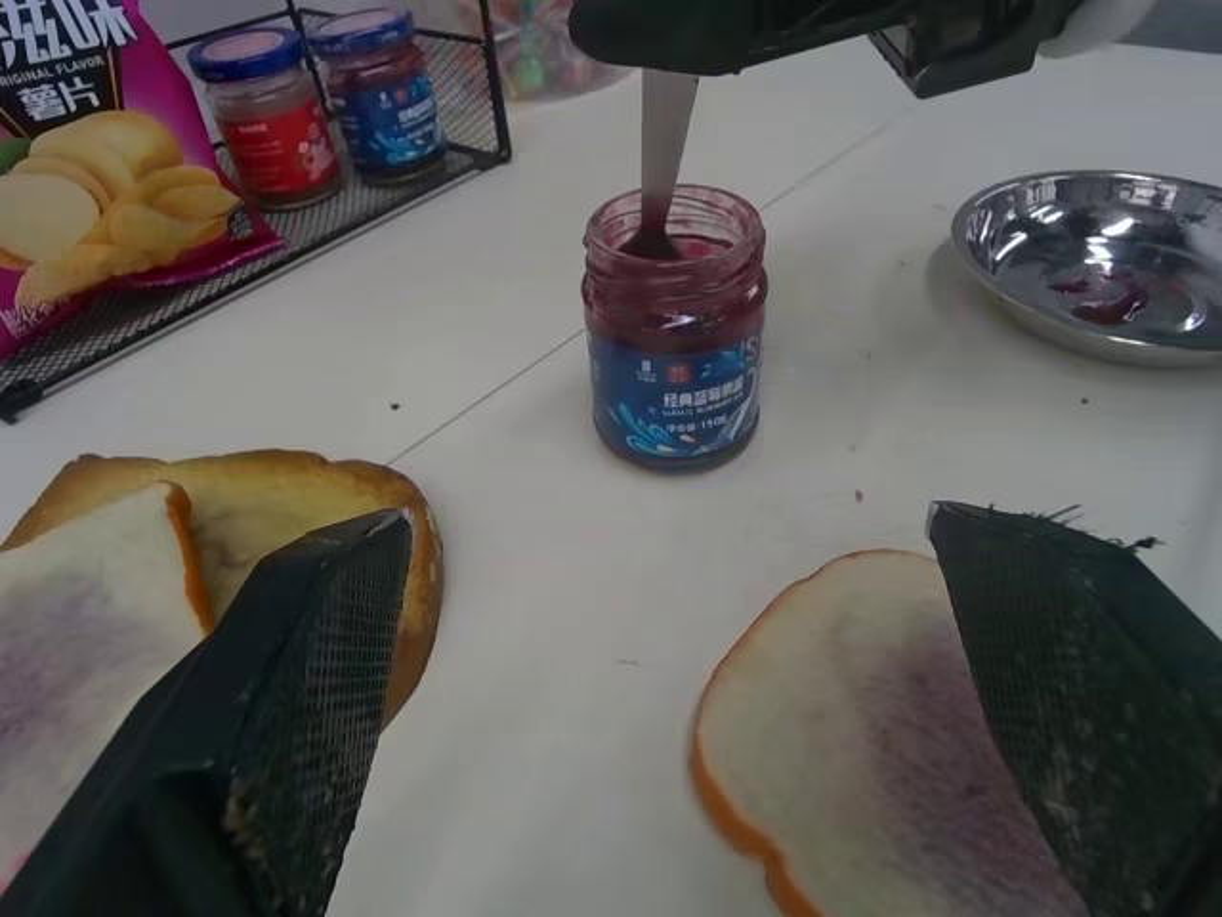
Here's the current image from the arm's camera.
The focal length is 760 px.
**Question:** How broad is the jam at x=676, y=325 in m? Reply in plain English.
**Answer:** Width-wise, the jam at x=676, y=325 comes in at 0.05 meters.

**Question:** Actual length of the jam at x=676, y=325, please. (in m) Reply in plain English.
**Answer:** The span of the jam at x=676, y=325 along its longest direction is 0.09 meters.

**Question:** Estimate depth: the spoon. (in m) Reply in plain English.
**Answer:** The estimated depth of the spoon from the camera is 0.19 meters.

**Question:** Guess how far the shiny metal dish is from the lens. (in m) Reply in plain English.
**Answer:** The z-distance from the camera to the shiny metal dish is 0.33 meters.

